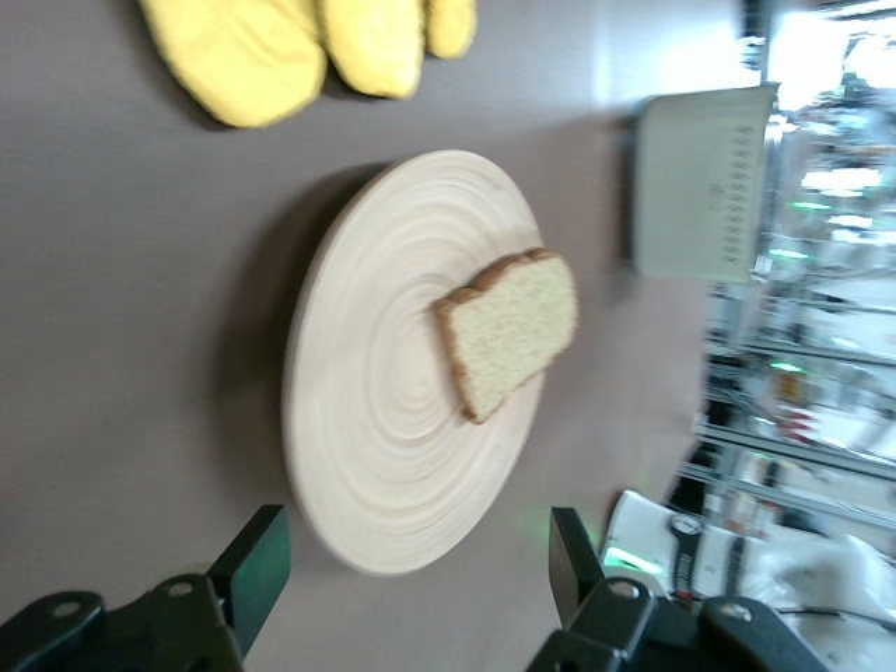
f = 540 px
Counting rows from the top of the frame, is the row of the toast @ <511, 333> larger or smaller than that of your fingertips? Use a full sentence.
The row number is smaller for the toast @ <511, 333>.
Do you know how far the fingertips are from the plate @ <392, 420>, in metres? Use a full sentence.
The gap between the jaw tips and the plate @ <392, 420> is about 0.229 metres.
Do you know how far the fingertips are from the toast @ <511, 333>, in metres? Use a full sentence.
The gap between the jaw tips and the toast @ <511, 333> is about 0.305 metres.
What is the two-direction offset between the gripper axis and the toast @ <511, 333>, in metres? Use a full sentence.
The alignment correction needed for the toast @ <511, 333> in the tool frame is 0.059 metres right and 0.043 metres up.
